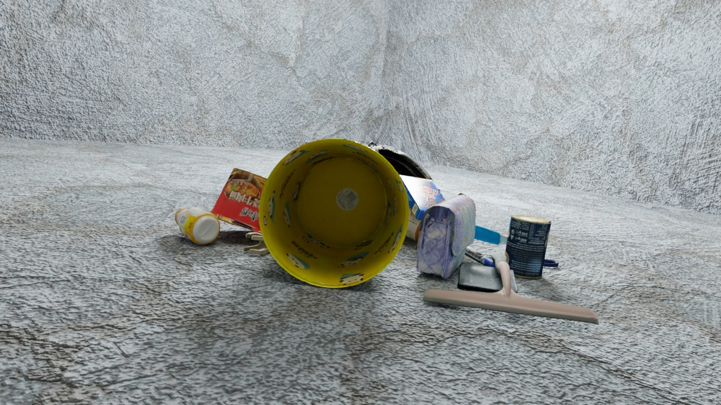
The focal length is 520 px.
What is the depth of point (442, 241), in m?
0.926
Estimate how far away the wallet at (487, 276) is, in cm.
90.6
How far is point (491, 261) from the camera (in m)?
1.097
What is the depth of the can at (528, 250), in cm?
99.2
